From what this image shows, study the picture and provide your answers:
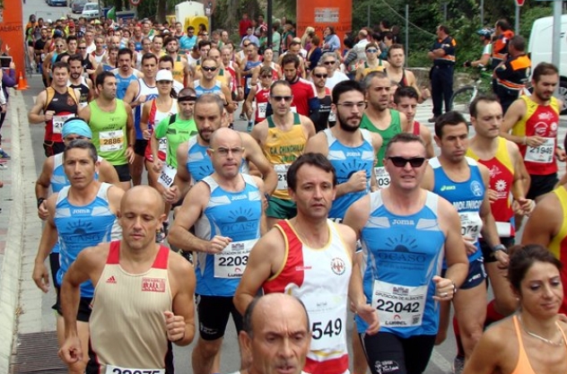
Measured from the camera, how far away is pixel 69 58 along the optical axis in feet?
43.0

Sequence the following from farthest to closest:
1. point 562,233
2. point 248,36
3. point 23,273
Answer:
point 248,36, point 23,273, point 562,233

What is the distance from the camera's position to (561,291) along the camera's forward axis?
4.12 m

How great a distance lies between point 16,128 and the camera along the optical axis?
68.3 feet

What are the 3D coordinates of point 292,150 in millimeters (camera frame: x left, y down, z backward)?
(-83, -325, -8954)

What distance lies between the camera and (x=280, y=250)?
15.8 ft

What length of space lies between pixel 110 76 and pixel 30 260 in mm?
2100

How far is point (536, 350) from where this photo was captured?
13.2 ft

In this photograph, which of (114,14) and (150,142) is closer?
(150,142)

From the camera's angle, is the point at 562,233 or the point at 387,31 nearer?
the point at 562,233

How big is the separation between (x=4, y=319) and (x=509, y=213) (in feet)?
13.1

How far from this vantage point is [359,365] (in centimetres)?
621

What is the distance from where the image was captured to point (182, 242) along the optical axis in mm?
6011

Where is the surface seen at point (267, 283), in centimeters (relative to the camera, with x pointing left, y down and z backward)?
(8, 47, -486)

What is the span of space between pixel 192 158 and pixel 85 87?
17.5ft

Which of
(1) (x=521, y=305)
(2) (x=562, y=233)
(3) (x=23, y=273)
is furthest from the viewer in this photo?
(3) (x=23, y=273)

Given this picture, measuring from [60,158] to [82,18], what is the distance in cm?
4124

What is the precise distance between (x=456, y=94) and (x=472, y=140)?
1303 centimetres

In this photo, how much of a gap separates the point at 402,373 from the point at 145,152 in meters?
6.74

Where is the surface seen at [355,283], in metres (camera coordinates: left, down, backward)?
(-0.36, 0.49, -5.07)

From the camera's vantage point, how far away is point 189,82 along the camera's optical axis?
1790cm

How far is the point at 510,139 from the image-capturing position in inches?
355
